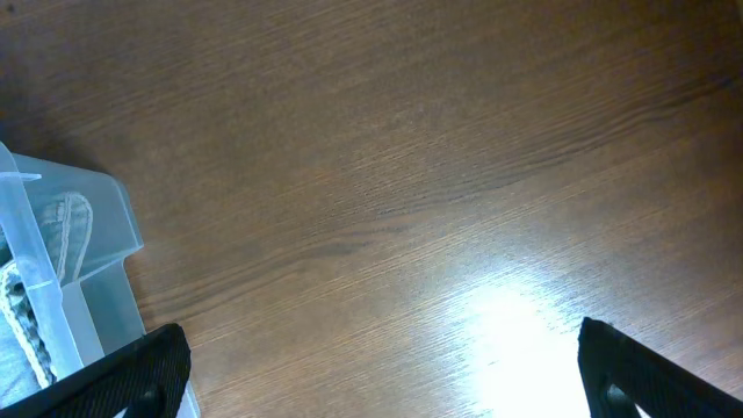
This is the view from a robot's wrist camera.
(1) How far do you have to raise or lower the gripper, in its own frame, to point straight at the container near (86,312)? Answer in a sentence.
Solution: The up/down move of the end effector in its own frame that lines it up with the container near (86,312) is 7.0 centimeters down.
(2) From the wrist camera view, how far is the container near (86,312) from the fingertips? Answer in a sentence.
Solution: The straight-line distance between the gripper tips and the container near (86,312) is 19.8 centimeters.
